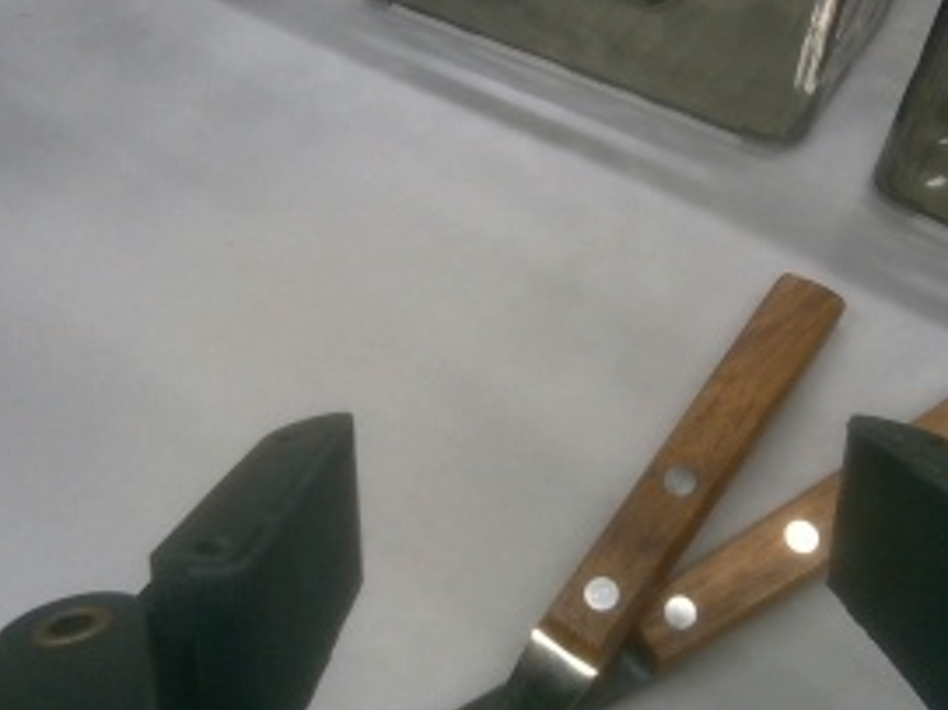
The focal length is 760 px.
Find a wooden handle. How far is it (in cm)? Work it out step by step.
Position in the image: (627, 561)
Opposite edges: (662, 447), (723, 487)
Span in pixels = √((723 − 662)² + (487 − 447)²) = 73 px
Real span ≈ 1.4 cm
Depth = focal length × real span / span in pixels = 760 × 1.4 / 73 = 14.6 cm
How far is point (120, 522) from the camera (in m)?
0.169
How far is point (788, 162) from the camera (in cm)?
19.6
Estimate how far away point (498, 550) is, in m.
0.158
